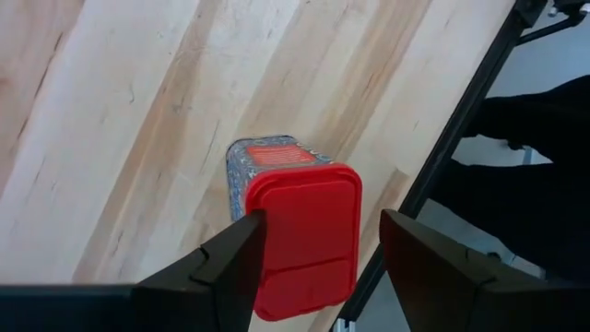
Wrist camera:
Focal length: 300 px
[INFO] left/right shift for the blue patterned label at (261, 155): 0.027 m to the left
